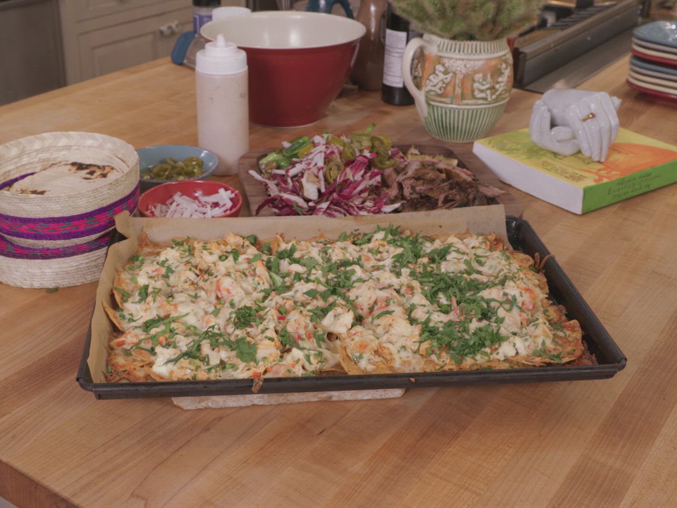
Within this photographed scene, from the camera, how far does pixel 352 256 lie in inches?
43.7

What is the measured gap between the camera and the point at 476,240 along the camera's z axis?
3.80ft

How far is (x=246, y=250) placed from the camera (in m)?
1.11

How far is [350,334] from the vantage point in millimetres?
945

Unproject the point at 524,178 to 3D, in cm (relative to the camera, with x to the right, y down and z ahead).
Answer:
(37, -15, 150)

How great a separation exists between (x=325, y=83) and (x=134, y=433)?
42.0 inches

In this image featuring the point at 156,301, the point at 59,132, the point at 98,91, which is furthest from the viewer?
the point at 98,91

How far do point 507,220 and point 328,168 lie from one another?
34 cm

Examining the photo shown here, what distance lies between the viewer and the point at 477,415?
3.00 feet

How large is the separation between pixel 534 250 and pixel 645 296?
7.4 inches

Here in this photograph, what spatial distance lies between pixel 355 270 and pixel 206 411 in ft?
0.98

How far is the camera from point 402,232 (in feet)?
3.93

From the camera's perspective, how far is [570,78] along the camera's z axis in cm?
217

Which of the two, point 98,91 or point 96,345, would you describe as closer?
point 96,345

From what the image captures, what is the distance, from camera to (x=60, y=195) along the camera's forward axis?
1.07 meters

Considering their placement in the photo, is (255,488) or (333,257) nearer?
(255,488)

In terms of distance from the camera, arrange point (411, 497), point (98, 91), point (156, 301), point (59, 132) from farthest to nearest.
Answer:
point (98, 91)
point (59, 132)
point (156, 301)
point (411, 497)

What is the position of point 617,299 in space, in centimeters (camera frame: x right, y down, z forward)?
(43, 7, 117)

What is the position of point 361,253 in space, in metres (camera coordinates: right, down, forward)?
(0.03, 0.00, 1.12)

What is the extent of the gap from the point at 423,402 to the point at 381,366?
0.25ft

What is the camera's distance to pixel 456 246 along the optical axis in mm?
1141

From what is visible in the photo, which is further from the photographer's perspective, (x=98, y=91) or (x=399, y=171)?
(x=98, y=91)

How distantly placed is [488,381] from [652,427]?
0.21m
